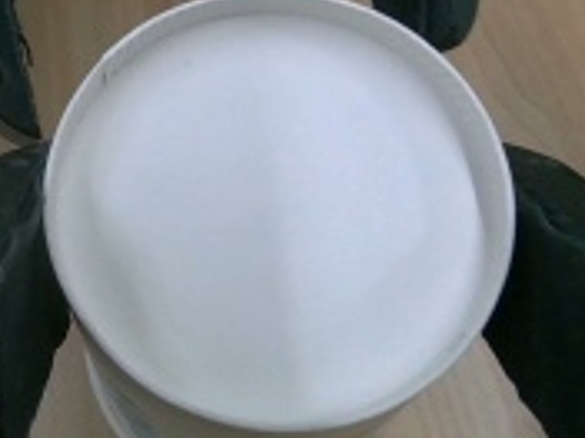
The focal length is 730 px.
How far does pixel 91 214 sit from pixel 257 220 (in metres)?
0.019

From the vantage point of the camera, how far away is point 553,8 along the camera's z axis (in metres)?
0.309

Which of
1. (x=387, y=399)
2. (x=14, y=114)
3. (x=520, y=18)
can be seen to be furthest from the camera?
(x=520, y=18)

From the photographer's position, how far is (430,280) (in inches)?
3.27

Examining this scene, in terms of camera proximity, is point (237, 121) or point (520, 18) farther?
point (520, 18)

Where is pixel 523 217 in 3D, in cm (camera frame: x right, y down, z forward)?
(2.6, 0.0, 8.6)

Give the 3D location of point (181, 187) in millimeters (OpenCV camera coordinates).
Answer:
(-13, -4, 84)

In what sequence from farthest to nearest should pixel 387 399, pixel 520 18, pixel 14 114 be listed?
1. pixel 520 18
2. pixel 14 114
3. pixel 387 399

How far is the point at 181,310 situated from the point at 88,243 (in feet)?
0.043

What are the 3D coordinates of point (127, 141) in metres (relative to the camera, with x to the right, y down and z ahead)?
(-0.020, -0.009, 0.085)

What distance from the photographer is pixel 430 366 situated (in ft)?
0.258

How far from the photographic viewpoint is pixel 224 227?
0.272 feet

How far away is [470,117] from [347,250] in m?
0.022

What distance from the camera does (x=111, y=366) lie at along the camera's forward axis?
79 millimetres

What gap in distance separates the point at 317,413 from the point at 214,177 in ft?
0.093

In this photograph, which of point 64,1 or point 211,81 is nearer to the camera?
point 211,81

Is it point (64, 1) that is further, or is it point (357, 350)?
point (64, 1)

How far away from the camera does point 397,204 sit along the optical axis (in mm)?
86

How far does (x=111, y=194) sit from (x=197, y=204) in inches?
0.40

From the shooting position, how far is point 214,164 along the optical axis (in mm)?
85

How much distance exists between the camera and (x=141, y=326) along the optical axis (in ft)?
0.258

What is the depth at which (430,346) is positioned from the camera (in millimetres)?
80

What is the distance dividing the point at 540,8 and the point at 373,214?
0.849ft
